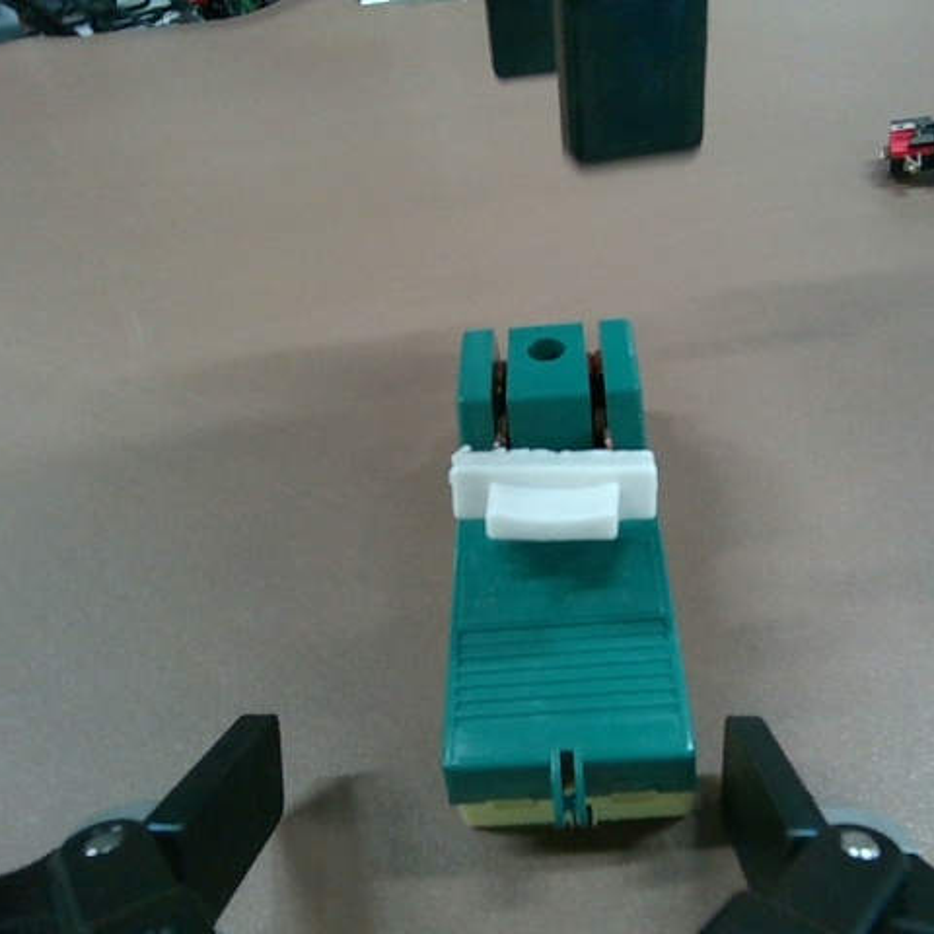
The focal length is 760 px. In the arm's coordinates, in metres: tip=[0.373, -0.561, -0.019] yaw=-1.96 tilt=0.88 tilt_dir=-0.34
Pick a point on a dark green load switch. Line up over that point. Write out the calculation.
Dark green load switch: pixel (559, 641)
Spot straight below the gripper: (503, 760)
Error right in the picture: about 0.015 m
Error up in the picture: about 0.005 m
Picture right, in the arm's axes = (cos(yaw), sin(yaw)) = (cos(-1.96), sin(-1.96)) = (-0.379, -0.925)
Picture up, in the arm's axes = (-sin(yaw), cos(yaw)) = (0.925, -0.379)
Move = error right * picture right + error up * picture up = 0.015 * (-0.379, -0.925) + 0.005 * (0.925, -0.379) = (-0.001, -0.016) m
Target = tip + move = (0.373, -0.561) + (-0.001, -0.016) = (0.372, -0.577) m
Length of the move = sqrt((-0.001)^2 + (-0.016)^2) = 0.016 m
Lined up already (within 0.02 m)? 0.016 < 0.02, so yes
